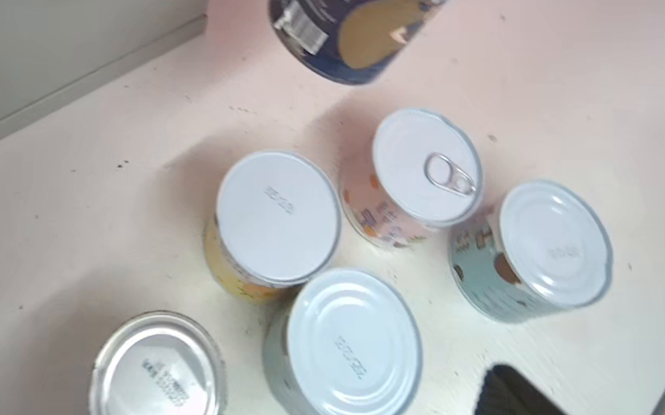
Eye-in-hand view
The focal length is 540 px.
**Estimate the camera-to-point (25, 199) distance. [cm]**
roughly 32.5 centimeters

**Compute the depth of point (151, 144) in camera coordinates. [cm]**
roughly 36.4 centimeters

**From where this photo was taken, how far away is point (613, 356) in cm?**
roughly 43.6 centimeters

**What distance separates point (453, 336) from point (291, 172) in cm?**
roughly 15.6 centimeters

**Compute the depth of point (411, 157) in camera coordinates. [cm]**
roughly 35.8 centimeters

